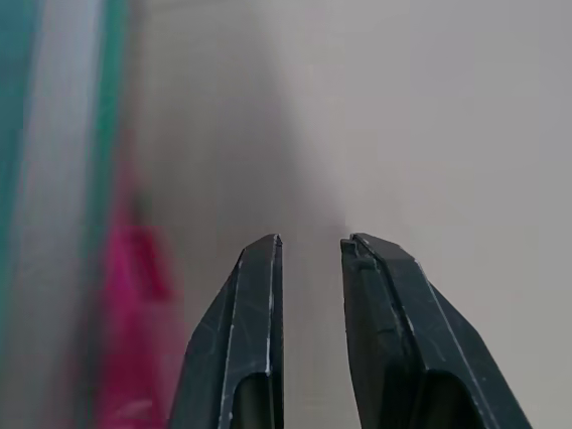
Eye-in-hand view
Find the depth of the surface at x=371, y=413. Use centimetres. Answer in a sentence.

The depth is 6.8cm.

Give me the depth of the surface at x=205, y=339. Use centimetres. Tell me briefly.

Around 6.3cm.

What's the camera depth reading for the surface at x=394, y=256, in centimetres? Tell me briefly.

Depth: 7.6cm.

Find which of the surface at x=453, y=314 and the surface at x=382, y=241 lies farther from the camera. Answer in a sentence.

The surface at x=382, y=241 lies farther out.

